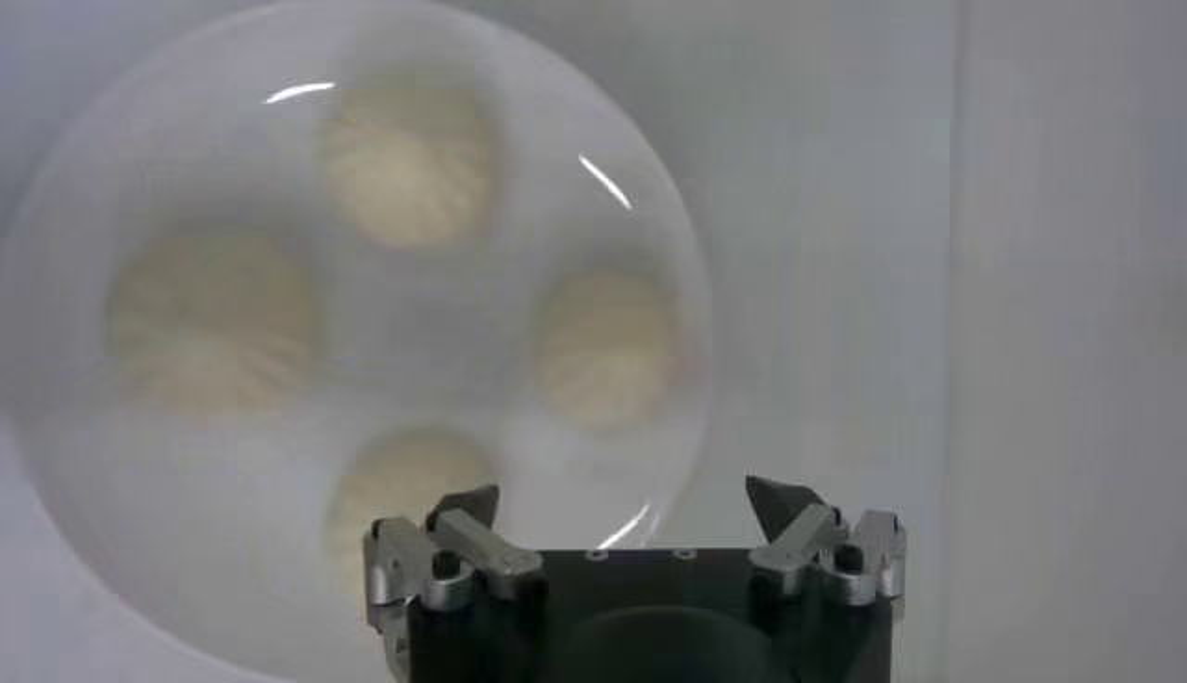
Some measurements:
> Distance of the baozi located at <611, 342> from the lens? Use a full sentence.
Measured from the camera, the baozi located at <611, 342> is 0.335m away.
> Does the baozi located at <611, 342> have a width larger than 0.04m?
Yes
